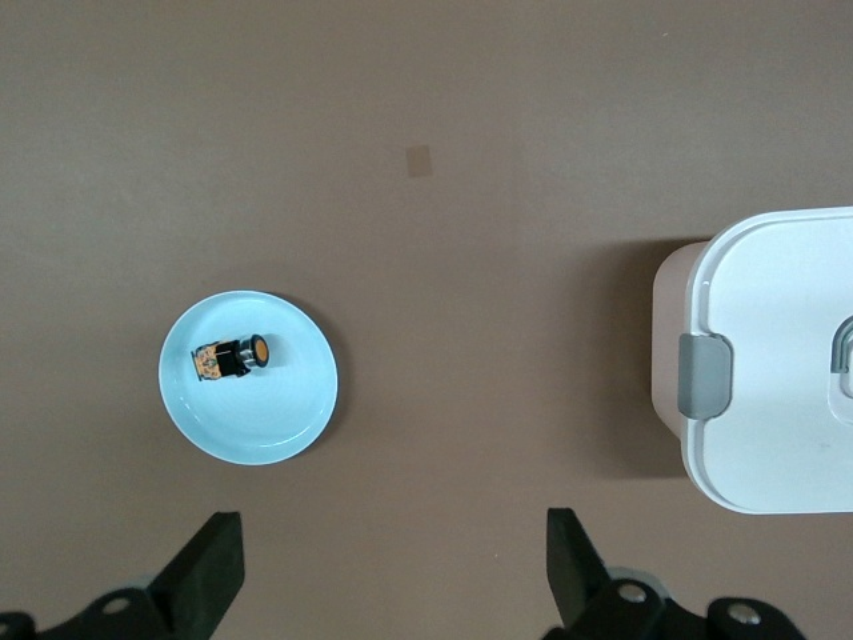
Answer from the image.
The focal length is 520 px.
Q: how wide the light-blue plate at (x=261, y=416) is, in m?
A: 0.187
